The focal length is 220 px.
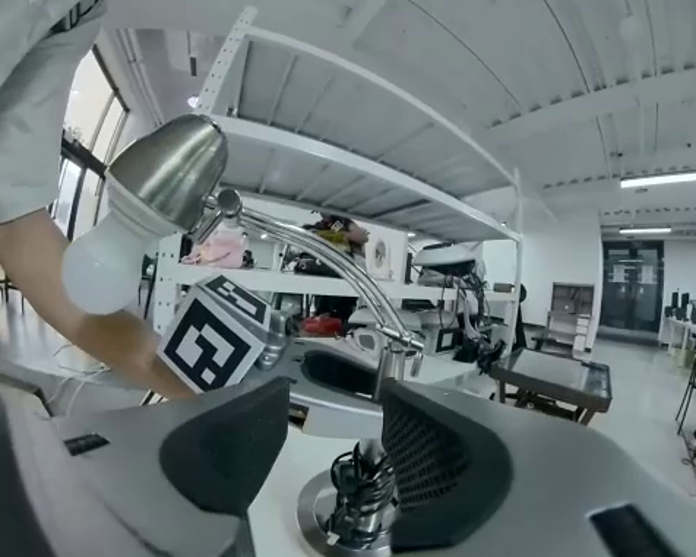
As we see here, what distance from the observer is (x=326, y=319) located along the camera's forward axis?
4.781ft

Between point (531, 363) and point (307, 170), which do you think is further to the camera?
point (531, 363)

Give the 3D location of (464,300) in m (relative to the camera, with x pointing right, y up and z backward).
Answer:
(0.543, -0.105, -0.968)

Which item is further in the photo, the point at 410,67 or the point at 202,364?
the point at 410,67

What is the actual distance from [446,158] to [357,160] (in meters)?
0.883

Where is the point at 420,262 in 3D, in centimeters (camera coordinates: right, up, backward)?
(37.1, 8.1, -109.9)

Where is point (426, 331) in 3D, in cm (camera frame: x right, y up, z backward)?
(43.7, -29.6, -118.7)

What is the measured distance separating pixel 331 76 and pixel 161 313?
1.010m

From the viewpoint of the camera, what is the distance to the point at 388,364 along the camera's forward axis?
17.5 cm

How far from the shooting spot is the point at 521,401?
1140 millimetres

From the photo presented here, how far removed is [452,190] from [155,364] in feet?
6.675

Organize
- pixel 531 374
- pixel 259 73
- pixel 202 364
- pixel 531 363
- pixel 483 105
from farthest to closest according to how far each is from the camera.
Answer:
1. pixel 483 105
2. pixel 531 363
3. pixel 531 374
4. pixel 259 73
5. pixel 202 364

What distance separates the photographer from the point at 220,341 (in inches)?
5.13

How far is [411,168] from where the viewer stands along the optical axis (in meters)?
1.427

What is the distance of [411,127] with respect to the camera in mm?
974

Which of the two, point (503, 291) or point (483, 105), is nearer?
point (503, 291)

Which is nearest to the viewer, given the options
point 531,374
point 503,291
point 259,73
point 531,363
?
point 259,73

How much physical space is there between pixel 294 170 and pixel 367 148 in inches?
26.89

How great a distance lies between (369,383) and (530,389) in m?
1.137

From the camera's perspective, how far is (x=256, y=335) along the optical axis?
135 mm

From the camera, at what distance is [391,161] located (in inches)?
53.96

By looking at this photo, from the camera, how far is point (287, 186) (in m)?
0.973

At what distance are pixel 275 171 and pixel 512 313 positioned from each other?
1.725 m
